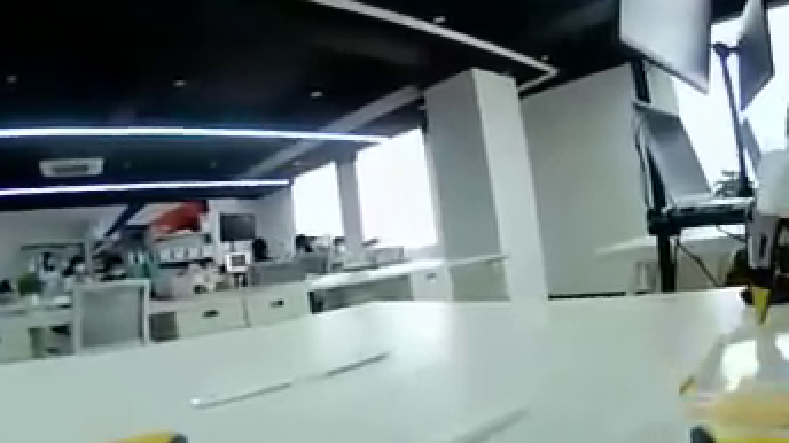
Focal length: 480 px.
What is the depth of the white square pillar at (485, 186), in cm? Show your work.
Real size: about 103.0 cm
Opposite edges: (434, 193), (530, 181)
Size in pixels = sqrt((530 - 434)^2 + (193 - 181)^2) = 97 px
Depth = focal length * real size / size in pixels = 480 * 103.0 / 97 = 509.7 cm
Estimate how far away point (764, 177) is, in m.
0.393
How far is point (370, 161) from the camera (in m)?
6.732
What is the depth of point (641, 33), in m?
0.856
